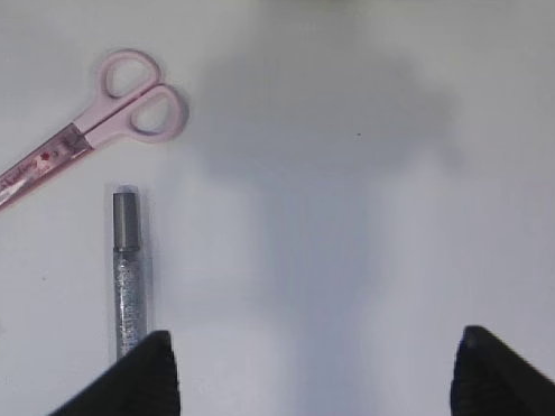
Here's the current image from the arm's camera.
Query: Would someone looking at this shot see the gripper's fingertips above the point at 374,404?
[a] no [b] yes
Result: b
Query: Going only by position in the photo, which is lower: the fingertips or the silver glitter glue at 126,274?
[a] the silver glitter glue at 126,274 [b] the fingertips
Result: b
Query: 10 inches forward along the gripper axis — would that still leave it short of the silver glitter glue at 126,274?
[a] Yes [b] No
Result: b
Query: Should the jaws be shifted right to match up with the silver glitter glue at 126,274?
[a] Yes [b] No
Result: b
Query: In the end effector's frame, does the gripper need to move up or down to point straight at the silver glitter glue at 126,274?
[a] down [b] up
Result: a
